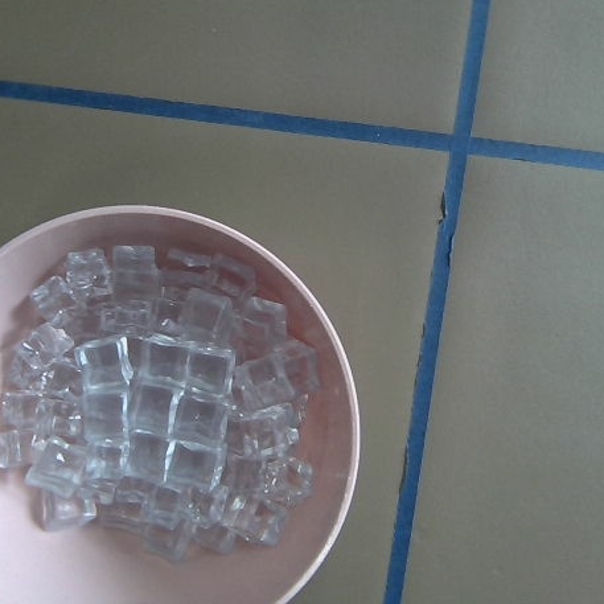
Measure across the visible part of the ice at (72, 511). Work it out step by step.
Physical size ≈ 2.7 cm
Opposite edges: (42, 511), (95, 511)
Apparent size = 95 − 42 = 53 px
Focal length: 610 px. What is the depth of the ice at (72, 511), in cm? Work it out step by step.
Depth = focal length × physical size ÷ apparent size = 610 × 2.7 ÷ 53 = 31.1 cm
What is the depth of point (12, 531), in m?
0.31
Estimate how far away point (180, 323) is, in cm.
31.3
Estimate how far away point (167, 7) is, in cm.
36.5
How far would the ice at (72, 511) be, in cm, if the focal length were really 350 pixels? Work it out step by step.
Depth = focal length × physical size ÷ apparent size = 350 × 2.7 ÷ 53 = 17.8 cm
